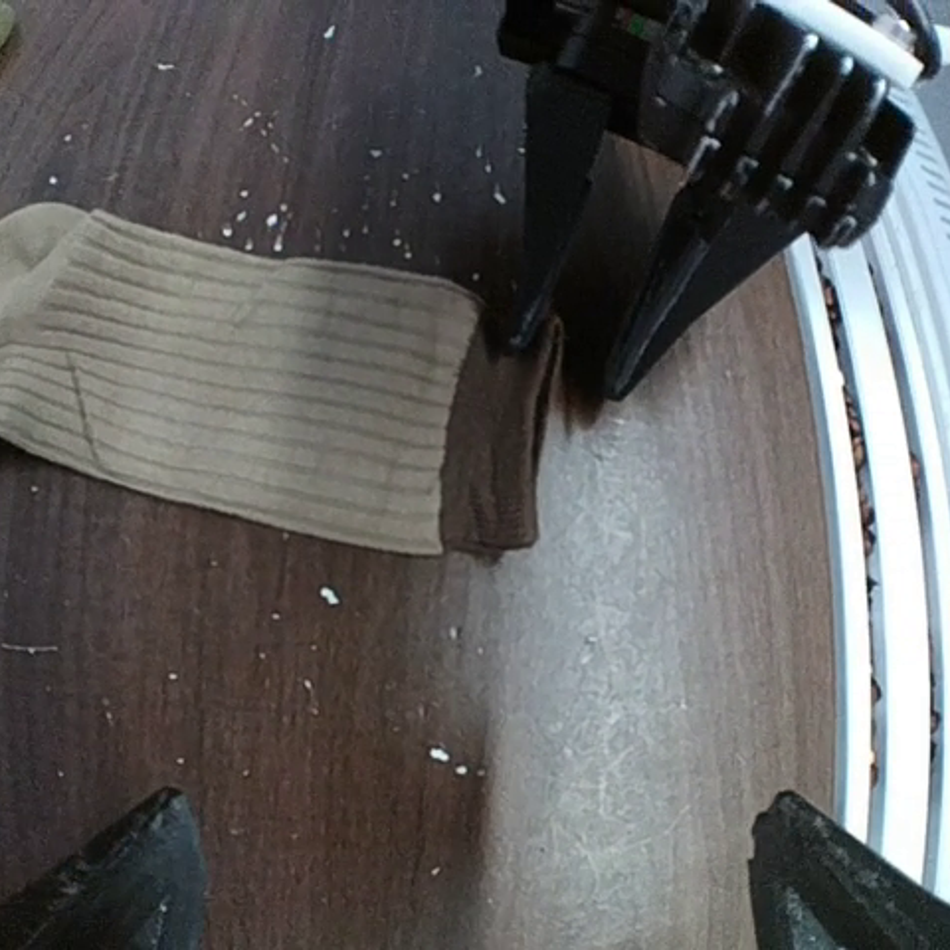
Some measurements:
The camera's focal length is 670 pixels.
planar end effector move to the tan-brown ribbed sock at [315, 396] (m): 0.046 left; 0.037 up
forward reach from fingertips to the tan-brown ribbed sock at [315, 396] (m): 0.114
